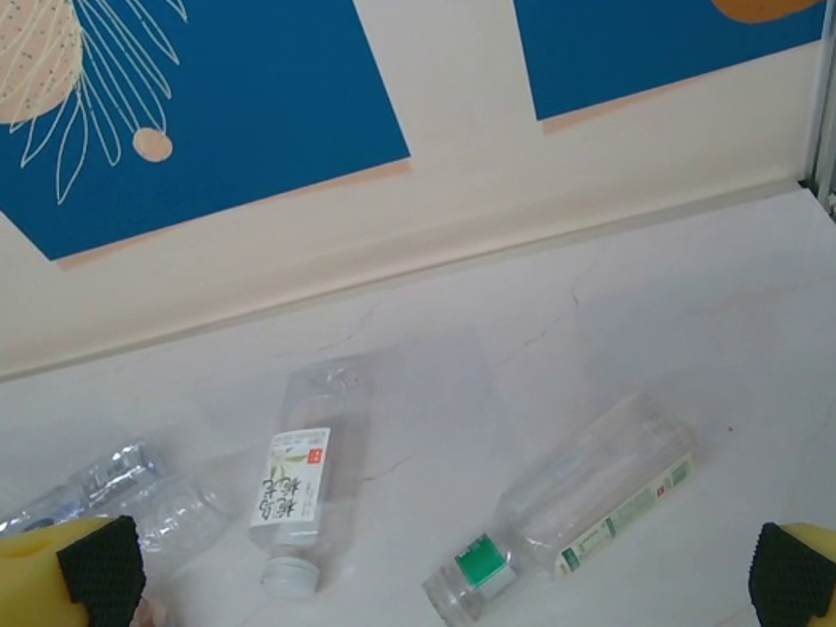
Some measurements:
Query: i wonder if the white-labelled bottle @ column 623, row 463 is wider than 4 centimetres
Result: Yes
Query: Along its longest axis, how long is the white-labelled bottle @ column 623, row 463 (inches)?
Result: 7.8 inches
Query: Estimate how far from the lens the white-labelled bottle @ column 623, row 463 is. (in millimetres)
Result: 408 millimetres
